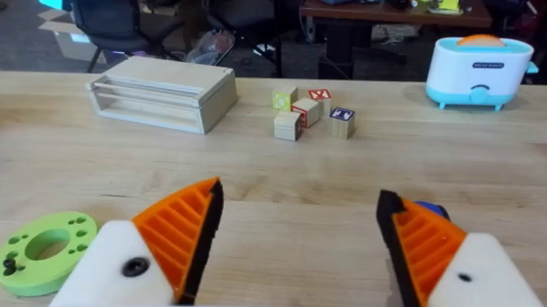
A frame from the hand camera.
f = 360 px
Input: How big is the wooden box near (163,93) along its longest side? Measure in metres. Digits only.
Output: 0.209
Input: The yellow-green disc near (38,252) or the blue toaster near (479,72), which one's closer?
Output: yellow-green disc
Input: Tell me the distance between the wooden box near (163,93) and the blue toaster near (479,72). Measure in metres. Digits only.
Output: 0.454
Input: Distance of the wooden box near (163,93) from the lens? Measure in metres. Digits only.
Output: 0.523
